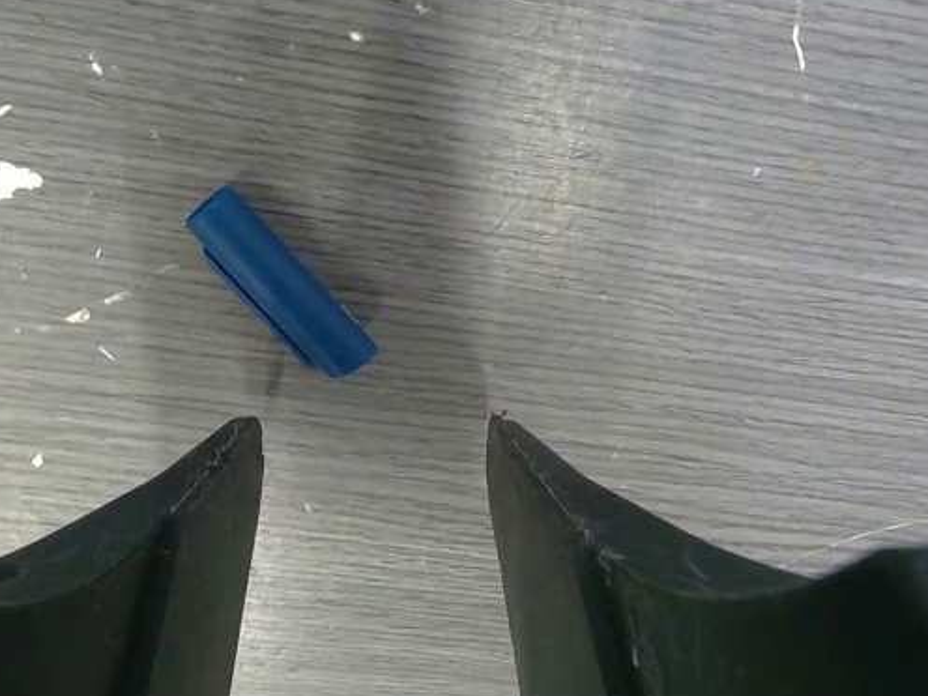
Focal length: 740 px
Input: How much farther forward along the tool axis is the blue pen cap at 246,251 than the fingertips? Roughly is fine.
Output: 15 mm
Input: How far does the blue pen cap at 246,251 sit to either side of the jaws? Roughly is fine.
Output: left: 22 mm
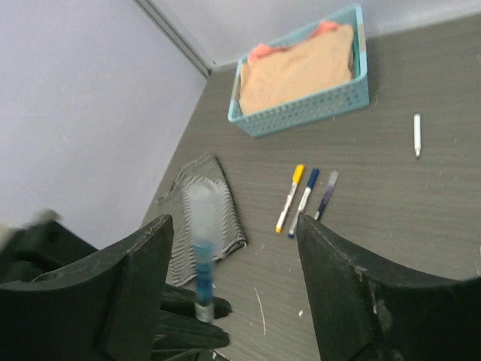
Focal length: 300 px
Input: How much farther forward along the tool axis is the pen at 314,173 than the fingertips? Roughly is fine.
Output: 290 mm
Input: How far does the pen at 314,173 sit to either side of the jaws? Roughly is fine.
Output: right: 149 mm
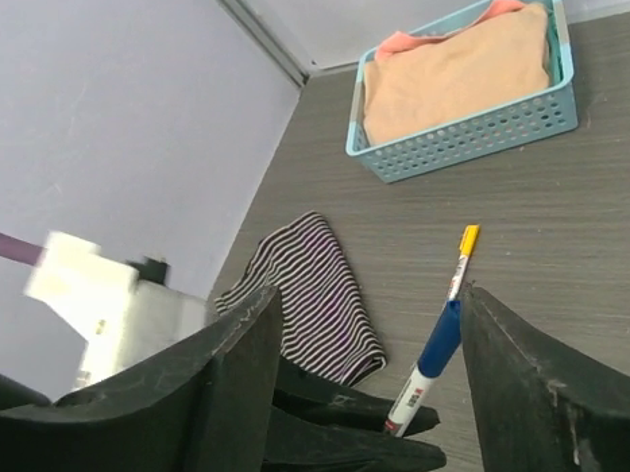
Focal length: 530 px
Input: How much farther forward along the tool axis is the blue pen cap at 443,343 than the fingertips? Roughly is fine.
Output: 15 mm
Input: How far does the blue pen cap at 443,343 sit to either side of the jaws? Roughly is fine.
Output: right: 28 mm
